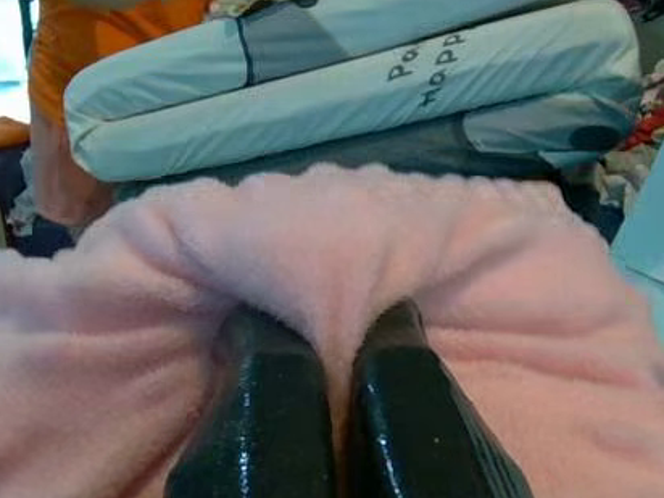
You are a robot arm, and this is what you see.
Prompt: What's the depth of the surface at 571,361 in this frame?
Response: 11.4 cm

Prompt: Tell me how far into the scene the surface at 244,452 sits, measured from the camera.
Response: 6.1 cm

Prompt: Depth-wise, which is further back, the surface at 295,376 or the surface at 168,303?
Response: The surface at 168,303

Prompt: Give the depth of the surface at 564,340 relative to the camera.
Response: 11.7 cm

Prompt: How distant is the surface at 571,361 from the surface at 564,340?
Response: 0.4 cm

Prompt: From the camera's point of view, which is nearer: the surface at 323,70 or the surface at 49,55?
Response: The surface at 323,70

